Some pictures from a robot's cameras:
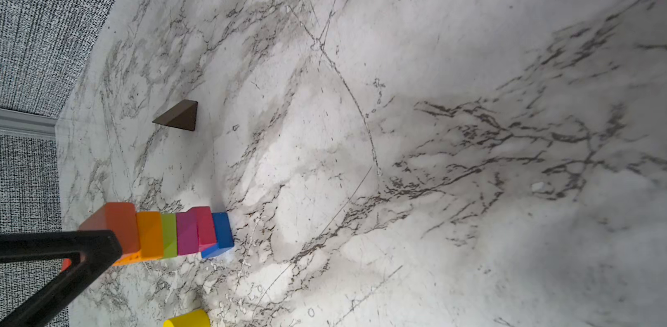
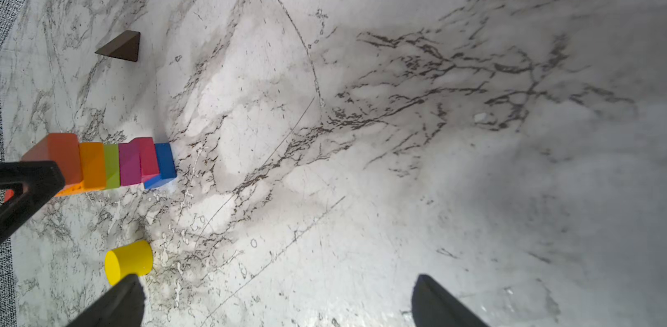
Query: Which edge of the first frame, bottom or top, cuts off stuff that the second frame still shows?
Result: bottom
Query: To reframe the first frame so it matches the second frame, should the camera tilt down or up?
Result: down
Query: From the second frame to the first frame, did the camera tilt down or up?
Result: up
